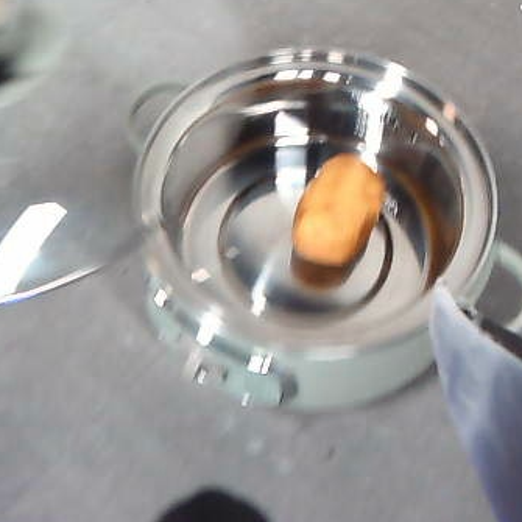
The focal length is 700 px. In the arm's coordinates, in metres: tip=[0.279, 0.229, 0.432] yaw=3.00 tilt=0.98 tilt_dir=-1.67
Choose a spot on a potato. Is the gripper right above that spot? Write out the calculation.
Potato: at (335, 212)
Spot straight below the gripper: below the picture
Offset right in the picture ≈ 0.077 m
Offset up in the picture ≈ 0.205 m
Picture right, in the arm's axes = (cos(yaw), sin(yaw)) = (cos(3.00), sin(3.00)) = (-0.990, 0.141)
Picture up, in the arm's axes = (-sin(yaw), cos(yaw)) = (-0.141, -0.990)
Move = offset right · picture right + offset up · picture up = 0.077 · (-0.990, 0.141) + 0.205 · (-0.141, -0.990) = (-0.105, -0.192) m
Goal = tip + move = (0.279, 0.229) + (-0.105, -0.192) = (0.174, 0.037) m
Distance to move = √((-0.105)² + (-0.192)²) = 0.219 m
Lined up (within 0.02 m)? 0.219 ≥ 0.02, so no
